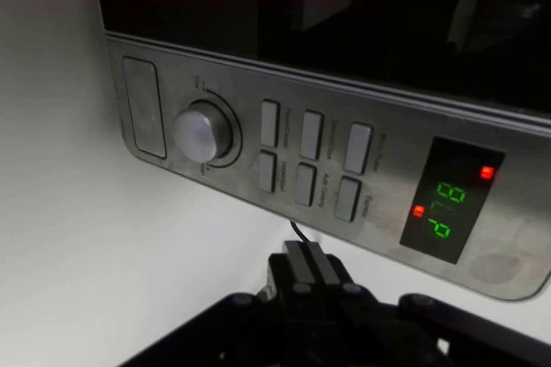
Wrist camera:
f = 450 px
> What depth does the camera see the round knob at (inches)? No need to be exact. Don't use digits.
Nine inches
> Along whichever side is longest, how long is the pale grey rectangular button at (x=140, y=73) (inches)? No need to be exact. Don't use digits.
Two inches
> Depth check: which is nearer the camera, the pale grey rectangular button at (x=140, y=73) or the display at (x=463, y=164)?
The display
